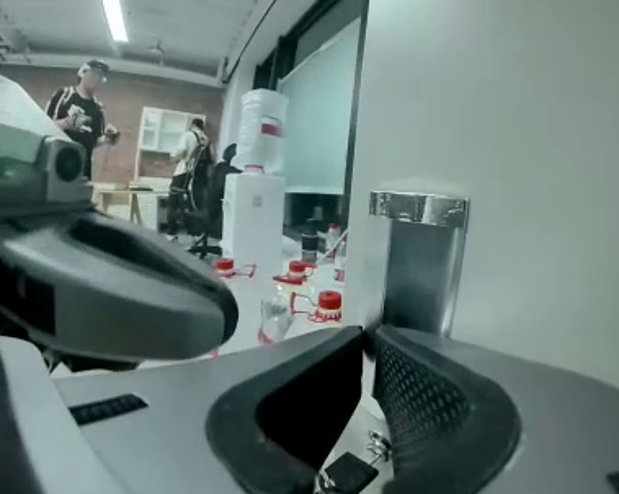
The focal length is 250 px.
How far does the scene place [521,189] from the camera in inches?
2.98

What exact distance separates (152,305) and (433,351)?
9.6cm

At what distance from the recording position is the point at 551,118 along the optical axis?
0.06 m

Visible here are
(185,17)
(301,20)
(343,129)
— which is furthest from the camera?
(185,17)

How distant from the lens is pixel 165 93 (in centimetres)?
333.5

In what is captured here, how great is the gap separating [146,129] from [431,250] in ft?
14.96

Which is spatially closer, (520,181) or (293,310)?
(520,181)

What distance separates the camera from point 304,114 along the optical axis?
191.8 cm

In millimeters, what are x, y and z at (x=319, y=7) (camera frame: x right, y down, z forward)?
(-37, -2177, 1660)

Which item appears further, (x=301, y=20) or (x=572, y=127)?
(x=301, y=20)

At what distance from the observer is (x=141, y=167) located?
3.53 m

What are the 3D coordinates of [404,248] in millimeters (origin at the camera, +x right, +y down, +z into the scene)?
(40, 1, 101)

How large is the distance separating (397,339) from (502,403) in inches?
1.93

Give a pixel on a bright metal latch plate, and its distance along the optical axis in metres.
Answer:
(418,255), 0.099 metres

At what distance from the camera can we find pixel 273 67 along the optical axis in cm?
243.7

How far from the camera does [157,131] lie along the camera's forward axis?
3467mm

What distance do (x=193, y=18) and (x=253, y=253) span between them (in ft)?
10.40

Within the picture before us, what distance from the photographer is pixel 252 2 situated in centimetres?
198.7
